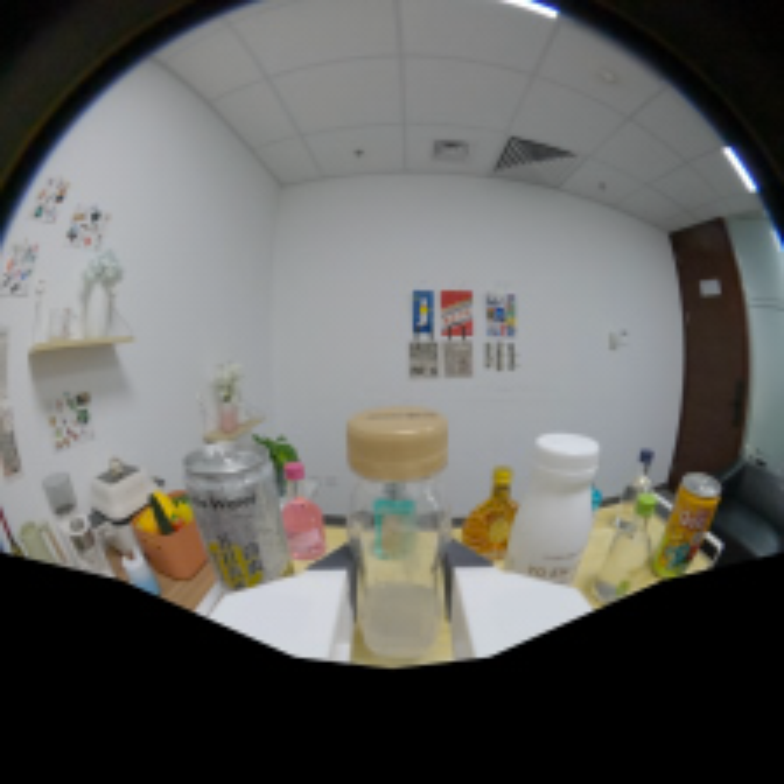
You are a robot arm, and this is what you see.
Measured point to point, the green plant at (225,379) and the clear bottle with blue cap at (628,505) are 1.442 m apart.
